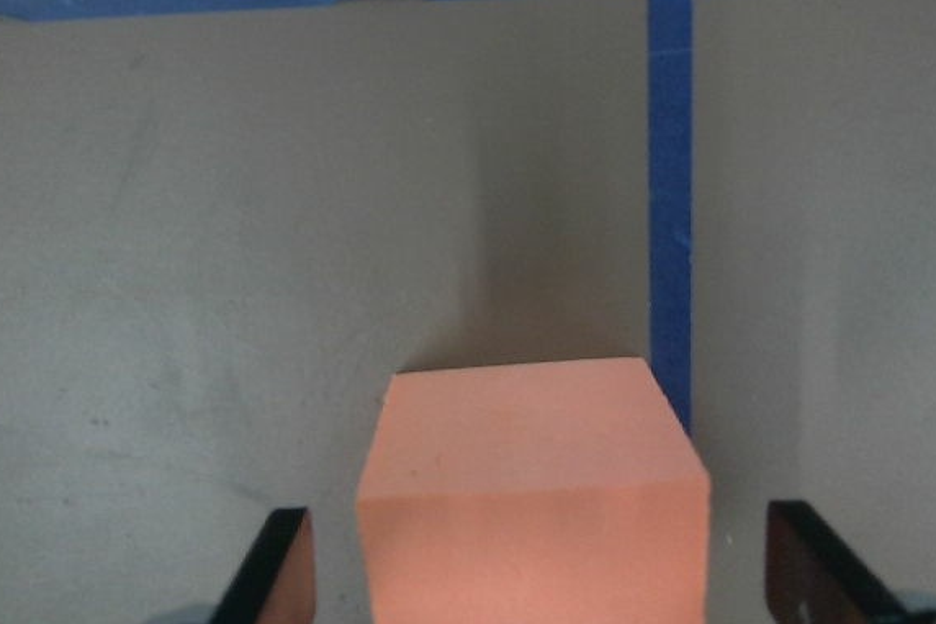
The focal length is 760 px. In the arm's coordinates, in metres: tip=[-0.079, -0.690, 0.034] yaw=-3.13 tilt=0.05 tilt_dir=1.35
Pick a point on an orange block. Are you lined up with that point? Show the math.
Orange block: pixel (534, 493)
Where the gripper would land: (534, 523)
Gap right in the image ≈ -0.001 m
Gap up in the image ≈ 0.020 m
Image right, in the arm's axes = (cos(yaw), sin(yaw)) = (cos(-3.13), sin(-3.13)) = (-1.000, -0.012)
Image up, in the arm's axes = (-sin(yaw), cos(yaw)) = (0.012, -1.000)
Move = gap right * image right + gap up * image up = -0.001 * (-1.000, -0.012) + 0.020 * (0.012, -1.000) = (0.001, -0.020) m
New position = tip + move = (-0.079, -0.690) + (0.001, -0.020) = (-0.078, -0.710) m
Distance to move = sqrt(0.001^2 + (-0.020)^2) = 0.02002 m
Lined up (within 0.02 m)? 0.02002 >= 0.02, so no
